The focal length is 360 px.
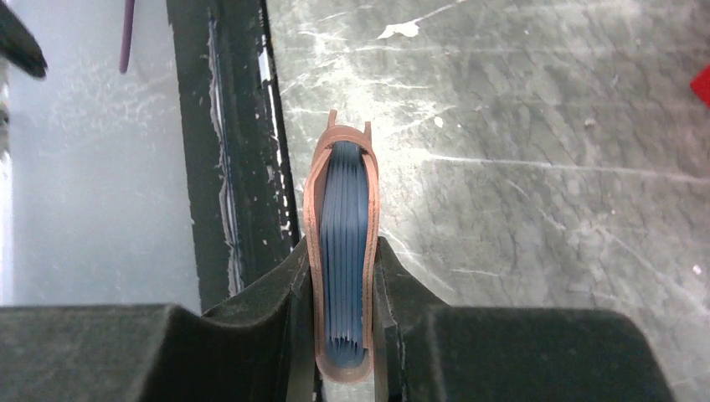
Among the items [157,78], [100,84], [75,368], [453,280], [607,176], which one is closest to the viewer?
[75,368]

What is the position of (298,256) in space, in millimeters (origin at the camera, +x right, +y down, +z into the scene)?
(-20, 18, 115)

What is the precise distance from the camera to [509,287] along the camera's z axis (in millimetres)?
235

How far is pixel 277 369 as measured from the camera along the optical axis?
0.070 metres

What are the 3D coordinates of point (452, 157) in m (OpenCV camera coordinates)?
(0.065, -0.029, 0.259)

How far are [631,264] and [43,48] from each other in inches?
29.85

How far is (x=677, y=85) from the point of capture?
0.675 feet

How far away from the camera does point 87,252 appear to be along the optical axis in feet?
1.443

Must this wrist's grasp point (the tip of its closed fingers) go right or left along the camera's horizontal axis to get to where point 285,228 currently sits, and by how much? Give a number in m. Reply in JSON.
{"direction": "left", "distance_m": 0.060}

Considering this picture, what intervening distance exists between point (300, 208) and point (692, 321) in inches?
10.46

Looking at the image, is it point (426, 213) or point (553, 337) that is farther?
point (426, 213)

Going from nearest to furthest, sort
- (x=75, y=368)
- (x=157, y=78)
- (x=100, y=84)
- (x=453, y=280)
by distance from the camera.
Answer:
(x=75, y=368), (x=453, y=280), (x=157, y=78), (x=100, y=84)

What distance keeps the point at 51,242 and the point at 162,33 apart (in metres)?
0.315

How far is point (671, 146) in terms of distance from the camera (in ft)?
0.672

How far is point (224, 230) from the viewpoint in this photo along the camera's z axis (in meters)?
0.341

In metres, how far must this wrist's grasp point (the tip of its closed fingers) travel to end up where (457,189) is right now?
0.131

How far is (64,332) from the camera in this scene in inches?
1.24

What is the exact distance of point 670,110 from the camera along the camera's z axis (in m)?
0.206

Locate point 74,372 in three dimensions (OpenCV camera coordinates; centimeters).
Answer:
(-2.4, 1.4, 2.9)

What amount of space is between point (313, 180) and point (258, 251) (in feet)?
0.746

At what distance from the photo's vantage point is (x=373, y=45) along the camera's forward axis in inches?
11.60

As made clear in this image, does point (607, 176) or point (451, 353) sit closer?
point (451, 353)

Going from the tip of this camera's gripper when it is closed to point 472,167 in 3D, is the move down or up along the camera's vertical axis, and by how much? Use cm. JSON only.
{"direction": "up", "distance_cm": 4.0}

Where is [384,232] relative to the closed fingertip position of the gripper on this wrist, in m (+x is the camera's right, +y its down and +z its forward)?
(0.023, 0.006, 0.127)

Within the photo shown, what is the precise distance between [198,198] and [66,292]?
0.847 ft

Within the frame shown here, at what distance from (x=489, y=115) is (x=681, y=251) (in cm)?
13.5

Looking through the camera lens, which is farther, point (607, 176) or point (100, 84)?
point (100, 84)
